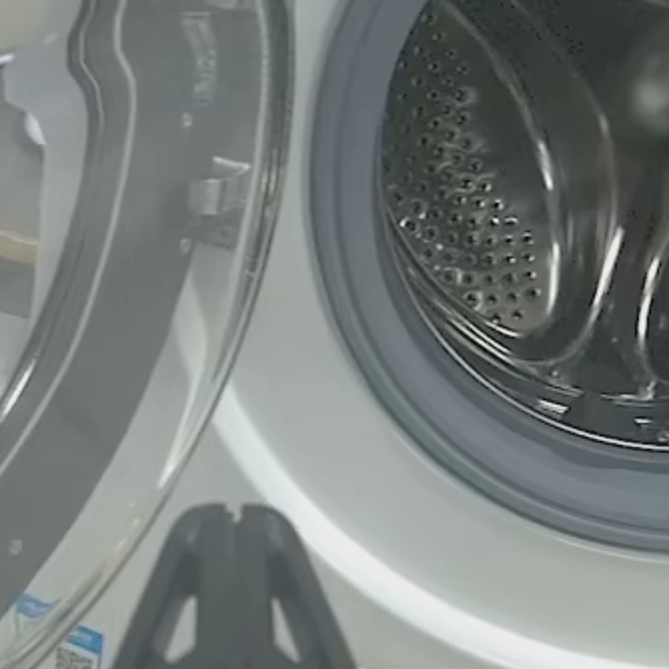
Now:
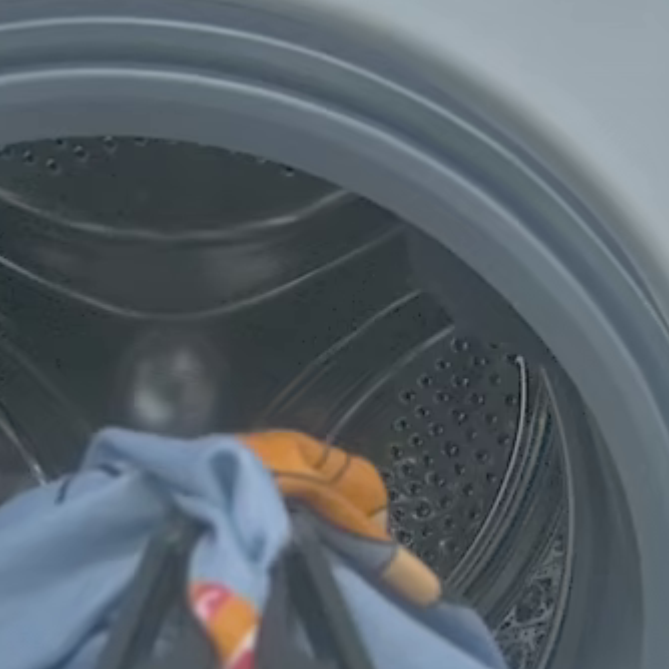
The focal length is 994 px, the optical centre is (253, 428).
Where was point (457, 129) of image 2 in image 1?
out of view
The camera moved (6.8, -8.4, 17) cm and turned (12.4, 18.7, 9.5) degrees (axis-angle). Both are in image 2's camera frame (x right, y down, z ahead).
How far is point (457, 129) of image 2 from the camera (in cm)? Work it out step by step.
In image 1: out of view, so can't triangulate
Depth by eye ≈ 22.5 cm
